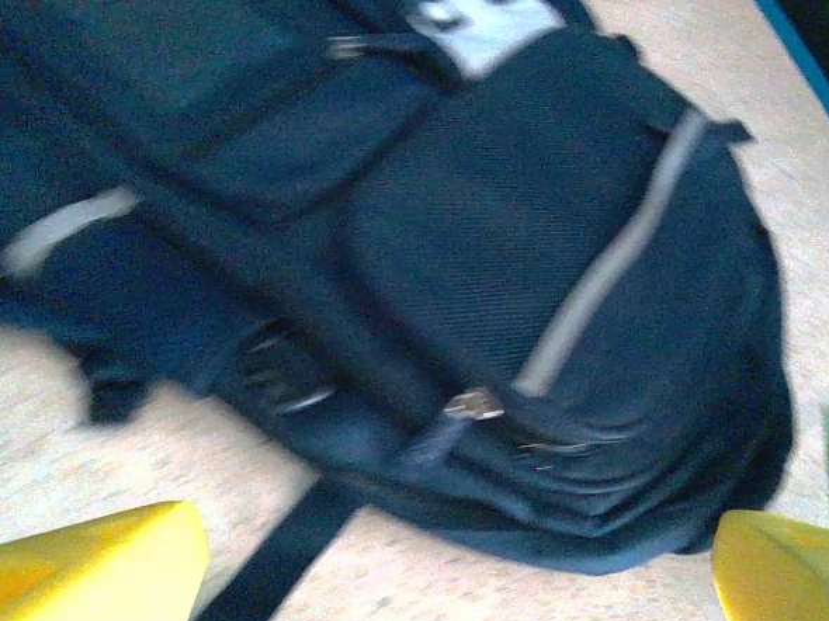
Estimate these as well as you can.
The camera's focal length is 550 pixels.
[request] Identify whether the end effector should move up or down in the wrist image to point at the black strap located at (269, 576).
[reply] down
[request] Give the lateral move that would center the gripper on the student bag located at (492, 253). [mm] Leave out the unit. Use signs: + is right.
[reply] 14
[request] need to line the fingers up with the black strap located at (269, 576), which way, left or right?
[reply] left
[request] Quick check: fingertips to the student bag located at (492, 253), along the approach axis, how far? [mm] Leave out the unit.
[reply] 151
